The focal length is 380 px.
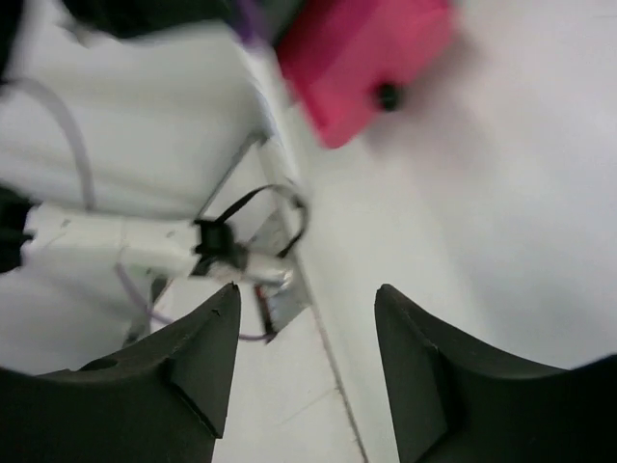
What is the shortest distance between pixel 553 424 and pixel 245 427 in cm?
67.2

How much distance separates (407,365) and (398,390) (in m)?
0.014

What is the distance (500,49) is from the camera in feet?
1.367

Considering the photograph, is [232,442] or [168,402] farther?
[232,442]

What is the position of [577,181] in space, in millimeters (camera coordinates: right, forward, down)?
(234, 334, -49)

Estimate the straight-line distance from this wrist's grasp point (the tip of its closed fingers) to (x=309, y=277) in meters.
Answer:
0.441

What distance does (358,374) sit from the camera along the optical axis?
479 millimetres

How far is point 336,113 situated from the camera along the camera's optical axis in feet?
1.442

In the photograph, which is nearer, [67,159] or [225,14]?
[225,14]

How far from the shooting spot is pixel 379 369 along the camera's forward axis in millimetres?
456

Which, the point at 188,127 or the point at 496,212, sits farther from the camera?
the point at 188,127

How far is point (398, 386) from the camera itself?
0.363ft

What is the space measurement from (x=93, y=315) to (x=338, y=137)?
116.4 centimetres

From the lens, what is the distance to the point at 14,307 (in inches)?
42.96

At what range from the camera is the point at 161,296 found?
1027mm

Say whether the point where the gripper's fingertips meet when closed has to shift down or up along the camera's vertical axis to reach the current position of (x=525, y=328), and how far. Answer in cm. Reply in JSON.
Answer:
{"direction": "down", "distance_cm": 6.3}

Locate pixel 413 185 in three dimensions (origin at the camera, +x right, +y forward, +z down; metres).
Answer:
(0.122, 0.473, -0.063)

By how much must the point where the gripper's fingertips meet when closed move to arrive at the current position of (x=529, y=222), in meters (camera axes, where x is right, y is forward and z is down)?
(0.207, 0.210, -0.035)

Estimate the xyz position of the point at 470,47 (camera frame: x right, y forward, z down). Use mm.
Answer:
(185, 447, -224)

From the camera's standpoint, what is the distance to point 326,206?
1.941 feet

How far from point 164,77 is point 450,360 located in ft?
2.555

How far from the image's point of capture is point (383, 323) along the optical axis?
0.133 meters

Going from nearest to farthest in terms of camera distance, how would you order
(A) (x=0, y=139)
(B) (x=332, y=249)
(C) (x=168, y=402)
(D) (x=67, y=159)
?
(C) (x=168, y=402) → (B) (x=332, y=249) → (A) (x=0, y=139) → (D) (x=67, y=159)

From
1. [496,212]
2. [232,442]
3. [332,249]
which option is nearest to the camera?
[496,212]

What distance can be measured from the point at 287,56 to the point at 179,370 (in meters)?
0.462

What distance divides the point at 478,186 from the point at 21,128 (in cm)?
81.7

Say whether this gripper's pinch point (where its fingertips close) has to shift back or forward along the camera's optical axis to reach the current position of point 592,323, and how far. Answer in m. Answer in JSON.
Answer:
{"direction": "forward", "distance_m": 0.158}
